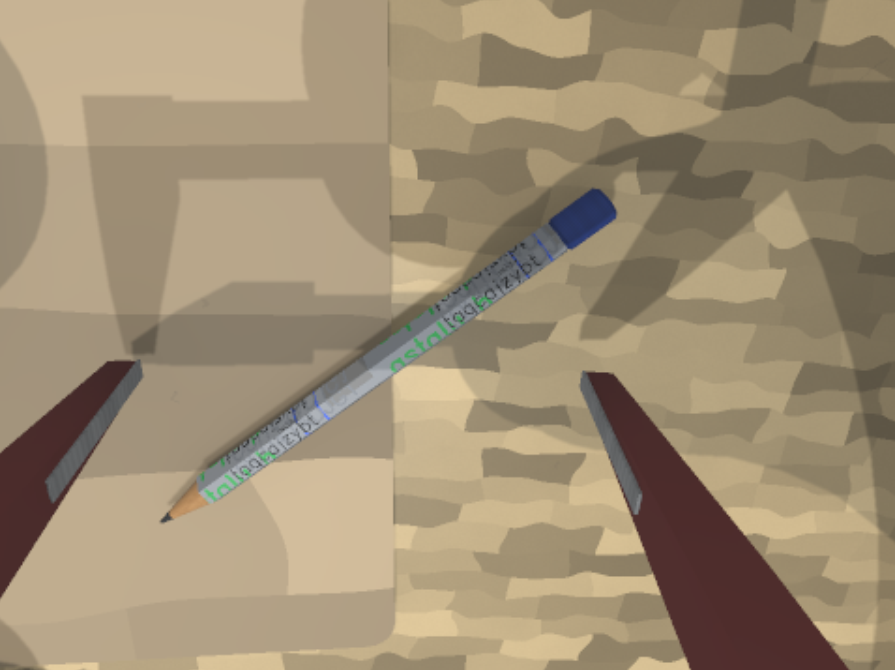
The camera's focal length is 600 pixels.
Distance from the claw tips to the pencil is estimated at 1 cm.
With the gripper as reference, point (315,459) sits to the left.
